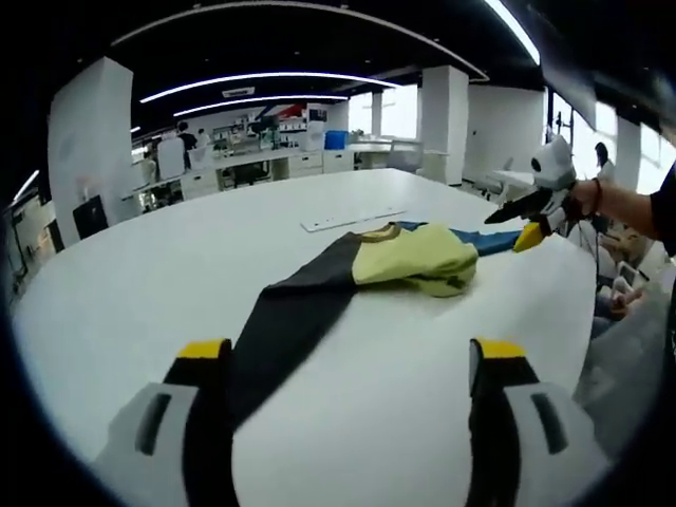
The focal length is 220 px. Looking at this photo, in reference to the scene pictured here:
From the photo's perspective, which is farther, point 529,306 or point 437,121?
point 437,121

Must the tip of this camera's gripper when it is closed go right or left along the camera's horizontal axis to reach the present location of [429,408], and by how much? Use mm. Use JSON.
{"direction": "right", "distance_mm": 83}

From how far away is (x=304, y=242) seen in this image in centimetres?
46.5

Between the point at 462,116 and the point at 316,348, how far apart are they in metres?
5.086

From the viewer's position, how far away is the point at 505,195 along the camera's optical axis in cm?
202.3

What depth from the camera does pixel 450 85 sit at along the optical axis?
10.442ft

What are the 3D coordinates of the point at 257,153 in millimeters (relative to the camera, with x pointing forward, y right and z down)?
(2622, -1212, -1276)

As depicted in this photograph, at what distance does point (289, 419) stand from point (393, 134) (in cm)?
649.7

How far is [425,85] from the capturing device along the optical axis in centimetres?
364.5

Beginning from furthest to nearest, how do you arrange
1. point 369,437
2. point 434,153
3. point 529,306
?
point 434,153, point 529,306, point 369,437

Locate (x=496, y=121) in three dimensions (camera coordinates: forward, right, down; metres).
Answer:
(3.560, 3.335, -2.844)

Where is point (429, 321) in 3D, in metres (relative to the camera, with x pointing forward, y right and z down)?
(0.273, 0.109, 0.096)

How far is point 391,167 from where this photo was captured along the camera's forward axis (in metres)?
2.701

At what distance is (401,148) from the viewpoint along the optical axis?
2.630 metres

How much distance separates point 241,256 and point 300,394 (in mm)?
312

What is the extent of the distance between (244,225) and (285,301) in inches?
13.16

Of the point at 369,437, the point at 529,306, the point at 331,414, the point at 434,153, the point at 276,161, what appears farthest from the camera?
the point at 434,153

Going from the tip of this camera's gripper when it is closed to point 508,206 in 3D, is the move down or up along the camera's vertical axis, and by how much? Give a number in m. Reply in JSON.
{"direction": "up", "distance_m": 0.123}

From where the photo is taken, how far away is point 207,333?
0.242 metres

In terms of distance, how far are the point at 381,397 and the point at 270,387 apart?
113mm

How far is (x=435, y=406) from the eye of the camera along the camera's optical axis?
6.65 inches

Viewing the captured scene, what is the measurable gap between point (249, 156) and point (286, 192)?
199.1cm

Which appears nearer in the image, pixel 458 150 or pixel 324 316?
pixel 324 316

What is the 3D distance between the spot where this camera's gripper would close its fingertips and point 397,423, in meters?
0.126

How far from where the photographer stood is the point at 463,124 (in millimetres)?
3736

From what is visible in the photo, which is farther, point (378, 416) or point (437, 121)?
point (437, 121)

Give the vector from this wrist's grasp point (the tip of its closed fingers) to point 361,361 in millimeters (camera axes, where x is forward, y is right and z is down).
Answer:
(99, 18, 73)
